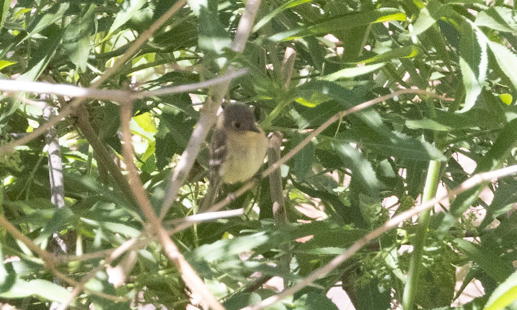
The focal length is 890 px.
Prompt: When you look at this picture and think about how far things are from the camera, which would you say is nearer, pixel column 192, row 240 or pixel column 471, row 40?
Response: pixel column 471, row 40

Prompt: Judge whether the green leaf located at column 344, row 23 lies more than 200cm away from the camera. Return a boolean.
Response: false

Prompt: Guess how far the thin twig located at column 309, row 137 is from the lens. Give it in centimeters.
Response: 83.4

Prompt: Can you tell how far pixel column 129, row 6 is from the camera? Give it in centimeters.
Response: 87.5

